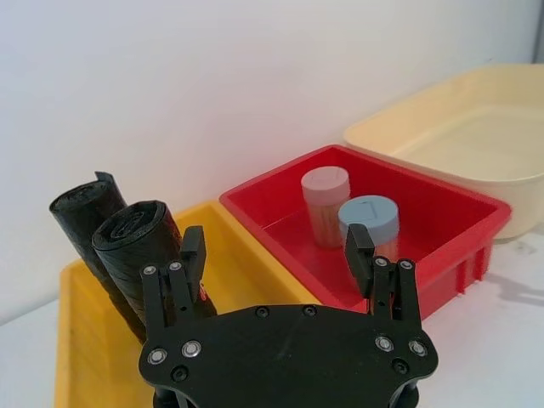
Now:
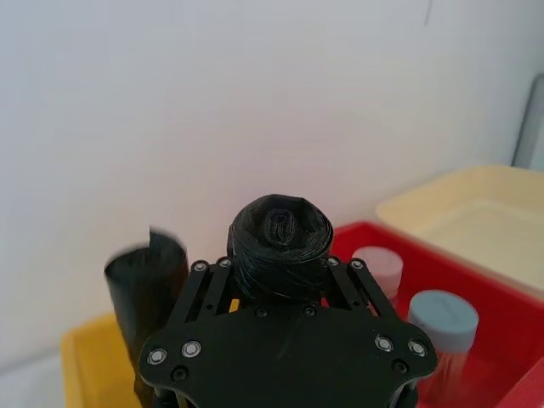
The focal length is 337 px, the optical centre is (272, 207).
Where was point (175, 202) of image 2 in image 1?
[148, 153]
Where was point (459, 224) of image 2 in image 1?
[451, 136]
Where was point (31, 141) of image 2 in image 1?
[7, 117]
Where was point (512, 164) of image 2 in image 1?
[533, 59]
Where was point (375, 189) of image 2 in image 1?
[357, 114]
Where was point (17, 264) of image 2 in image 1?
[27, 221]
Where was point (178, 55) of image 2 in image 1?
[113, 16]
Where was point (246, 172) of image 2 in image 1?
[209, 116]
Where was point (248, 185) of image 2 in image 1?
[215, 128]
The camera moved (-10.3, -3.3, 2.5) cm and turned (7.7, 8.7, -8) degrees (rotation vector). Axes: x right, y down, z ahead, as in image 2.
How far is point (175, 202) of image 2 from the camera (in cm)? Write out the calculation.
In image 1: (148, 153)
Lens distortion: small
Corrected for the turn = (148, 153) rotated by (-7.7, -8.7, 8) degrees = (95, 175)
Parallax in x = 95 - 175 = -80 px
Pixels from centre = 95 - 272 = -177 px
Depth = (focal length × move right - pixels from centre × move ahead) / parallax = (337 × (-10.3) - (-177) × 2.5) / (-80) = (-3471.1 - (-442.5)) / (-80) = -3028.6 / (-80) = 37.9 cm
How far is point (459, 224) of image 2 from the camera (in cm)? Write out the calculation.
In image 1: (451, 136)
Lens distortion: small
Corrected for the turn = (451, 136) rotated by (-7.7, -8.7, 8) degrees = (392, 205)
Parallax in x = 392 - 459 = -67 px
Pixels from centre = 392 - 272 = 120 px
Depth = (focal length × move right - pixels from centre × move ahead) / parallax = (337 × (-10.3) - 120 × 2.5) / (-67) = (-3471.1 - 300) / (-67) = -3771.1 / (-67) = 56.3 cm
